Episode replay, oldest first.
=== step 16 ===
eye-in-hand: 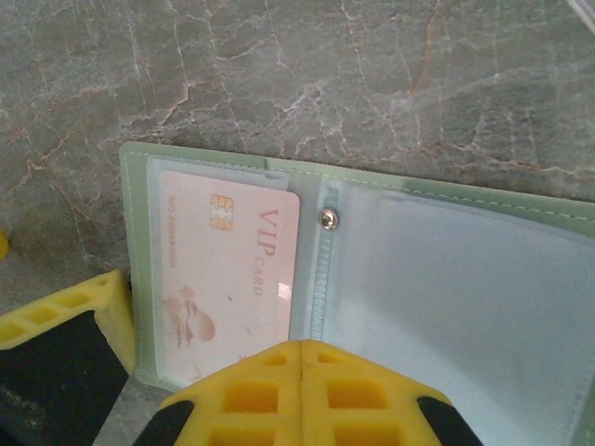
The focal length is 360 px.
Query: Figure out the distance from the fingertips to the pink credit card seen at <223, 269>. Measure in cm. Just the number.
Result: 5.6
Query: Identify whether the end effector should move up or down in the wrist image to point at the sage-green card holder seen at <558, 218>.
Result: up
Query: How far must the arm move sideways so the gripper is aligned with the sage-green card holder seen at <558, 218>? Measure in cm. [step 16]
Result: 6.3 right
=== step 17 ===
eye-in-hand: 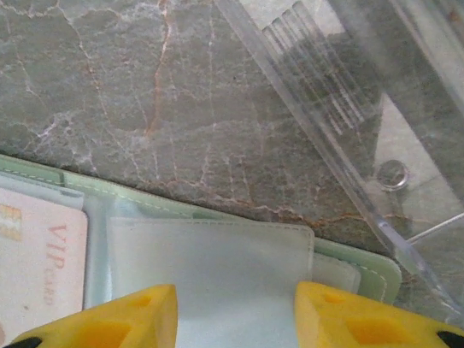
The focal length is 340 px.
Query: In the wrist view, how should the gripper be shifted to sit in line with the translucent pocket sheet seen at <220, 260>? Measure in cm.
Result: 0.4 left; 0.5 up
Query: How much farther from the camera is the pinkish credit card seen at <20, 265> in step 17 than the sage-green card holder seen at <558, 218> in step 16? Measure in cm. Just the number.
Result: 3.2
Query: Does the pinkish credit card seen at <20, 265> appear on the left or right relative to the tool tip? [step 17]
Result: left
